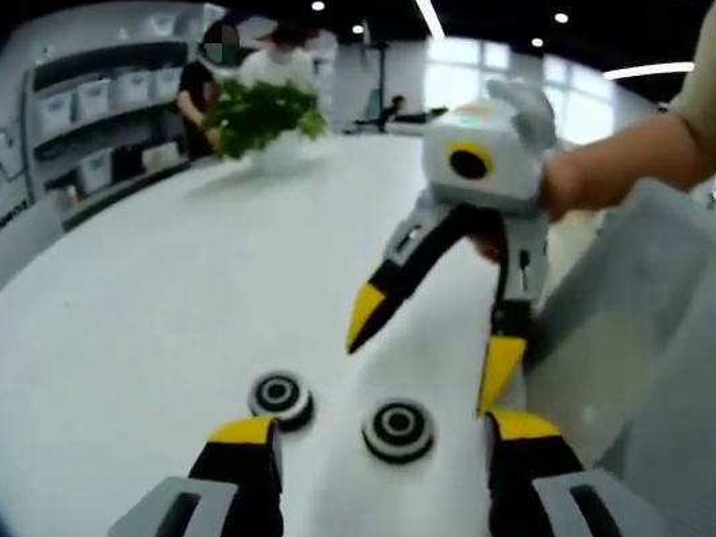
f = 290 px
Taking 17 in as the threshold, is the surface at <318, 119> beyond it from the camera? yes
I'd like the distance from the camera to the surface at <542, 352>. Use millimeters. about 221 mm
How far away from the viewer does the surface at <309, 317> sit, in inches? about 10.4 in
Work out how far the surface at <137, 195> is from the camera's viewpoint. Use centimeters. about 79.6 cm
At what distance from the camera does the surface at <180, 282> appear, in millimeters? about 318 mm
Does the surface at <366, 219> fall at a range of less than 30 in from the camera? yes
